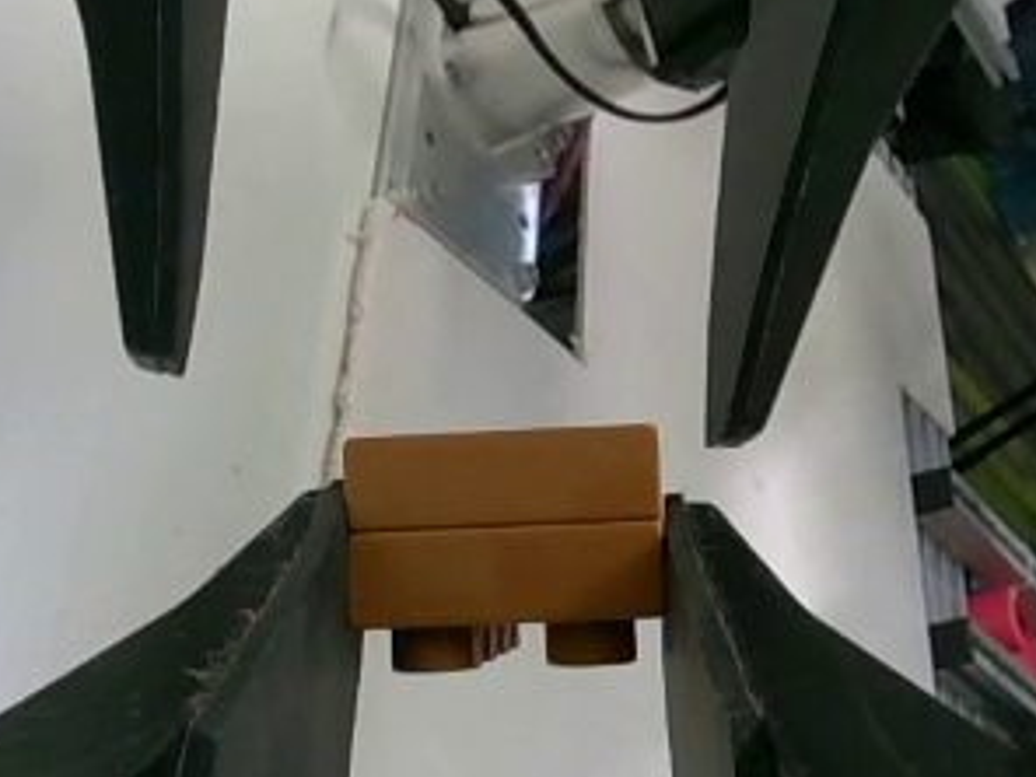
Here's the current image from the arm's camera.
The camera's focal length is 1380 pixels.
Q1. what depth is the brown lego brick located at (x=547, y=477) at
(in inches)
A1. 5.4 in or so.

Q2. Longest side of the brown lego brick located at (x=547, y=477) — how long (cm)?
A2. 3.1 cm end to end.

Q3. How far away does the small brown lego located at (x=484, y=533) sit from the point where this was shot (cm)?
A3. 13.6 cm.

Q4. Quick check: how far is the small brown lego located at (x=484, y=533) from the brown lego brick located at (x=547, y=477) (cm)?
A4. Just about 0.8 cm.

